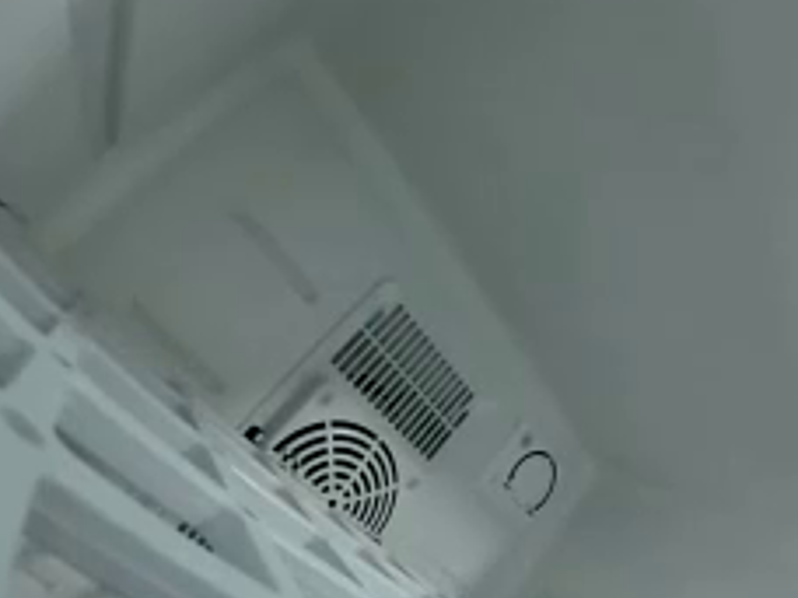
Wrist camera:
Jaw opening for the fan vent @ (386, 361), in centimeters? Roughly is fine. 4 centimeters
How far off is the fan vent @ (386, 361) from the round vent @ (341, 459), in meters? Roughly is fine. 0.05 meters
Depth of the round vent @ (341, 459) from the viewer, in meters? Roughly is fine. 0.25 meters
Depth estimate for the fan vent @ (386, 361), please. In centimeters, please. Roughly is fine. 26 centimeters
